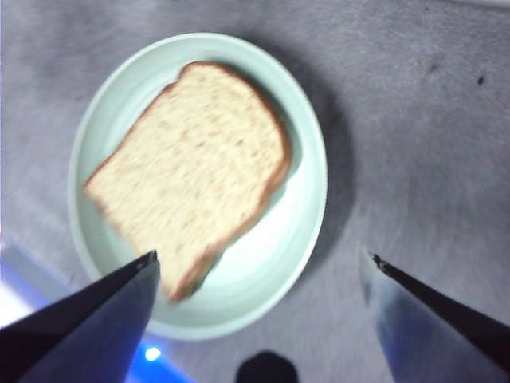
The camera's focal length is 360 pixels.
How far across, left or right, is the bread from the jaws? left by 48 mm
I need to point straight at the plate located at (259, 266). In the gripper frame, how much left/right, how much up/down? left by 1 mm, down by 60 mm
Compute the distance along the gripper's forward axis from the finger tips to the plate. 87 mm
